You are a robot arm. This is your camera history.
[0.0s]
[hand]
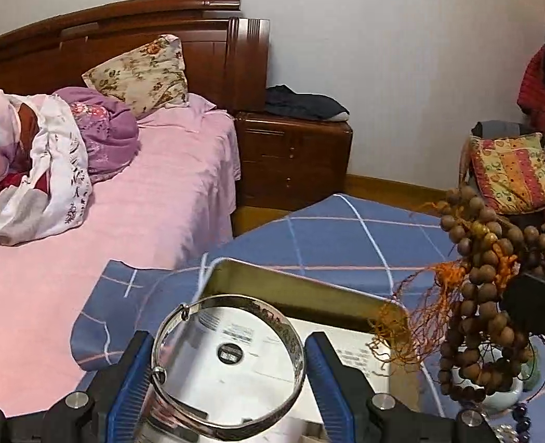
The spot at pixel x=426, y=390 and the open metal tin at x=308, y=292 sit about 12.5 centimetres from each other.
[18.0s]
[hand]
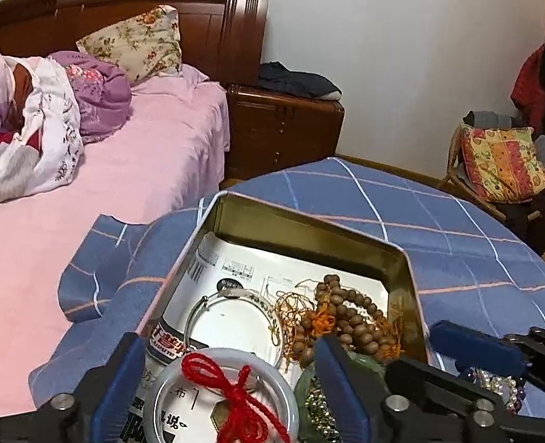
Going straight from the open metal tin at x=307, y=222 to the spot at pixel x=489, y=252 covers 27.6 centimetres.
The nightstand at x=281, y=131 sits 144.4 centimetres from the camera.
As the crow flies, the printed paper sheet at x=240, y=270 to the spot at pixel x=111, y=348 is 10.7 centimetres.
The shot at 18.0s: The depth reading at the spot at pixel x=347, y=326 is 18.4 centimetres.
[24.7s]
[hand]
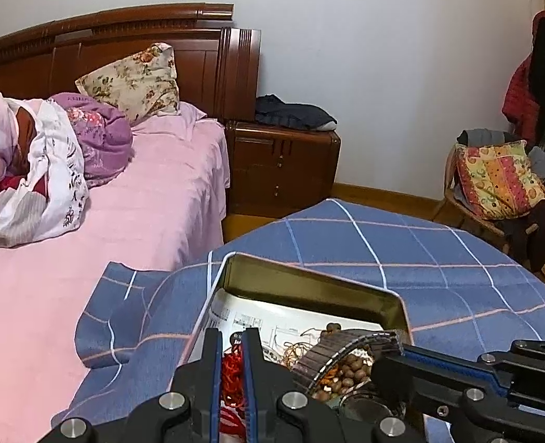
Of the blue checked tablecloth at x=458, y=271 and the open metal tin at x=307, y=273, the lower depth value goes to the open metal tin.
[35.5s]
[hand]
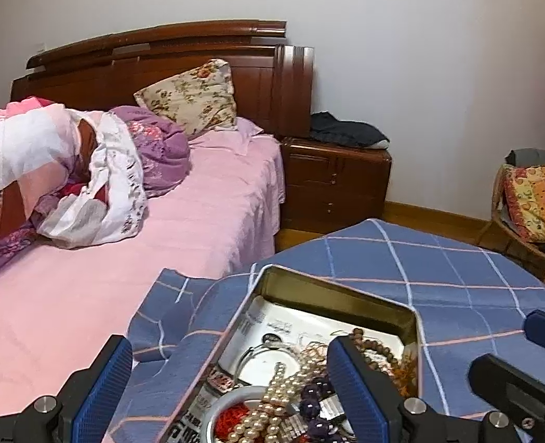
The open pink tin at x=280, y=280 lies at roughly 29.4 centimetres from the camera.
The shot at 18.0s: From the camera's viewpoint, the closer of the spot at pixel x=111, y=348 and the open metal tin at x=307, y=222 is the spot at pixel x=111, y=348.
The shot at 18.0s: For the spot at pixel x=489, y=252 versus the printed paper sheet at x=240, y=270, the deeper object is the spot at pixel x=489, y=252.
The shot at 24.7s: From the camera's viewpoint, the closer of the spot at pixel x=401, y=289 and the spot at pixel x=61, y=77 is the spot at pixel x=401, y=289.
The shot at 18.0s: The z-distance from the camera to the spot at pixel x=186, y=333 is 16.7 centimetres.
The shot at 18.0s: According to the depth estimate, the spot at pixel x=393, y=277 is 23.4 centimetres from the camera.
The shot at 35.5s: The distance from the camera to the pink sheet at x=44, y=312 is 43.0 centimetres.
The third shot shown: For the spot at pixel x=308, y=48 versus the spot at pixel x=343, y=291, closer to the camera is the spot at pixel x=343, y=291.
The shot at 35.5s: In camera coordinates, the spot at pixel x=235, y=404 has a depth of 18.4 centimetres.
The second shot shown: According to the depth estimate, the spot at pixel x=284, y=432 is 11.8 centimetres from the camera.
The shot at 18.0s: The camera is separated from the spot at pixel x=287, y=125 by 142.8 centimetres.
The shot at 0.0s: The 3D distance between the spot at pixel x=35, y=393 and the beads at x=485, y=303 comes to 43.6 centimetres.
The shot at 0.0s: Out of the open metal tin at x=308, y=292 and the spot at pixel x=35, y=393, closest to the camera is the open metal tin at x=308, y=292.
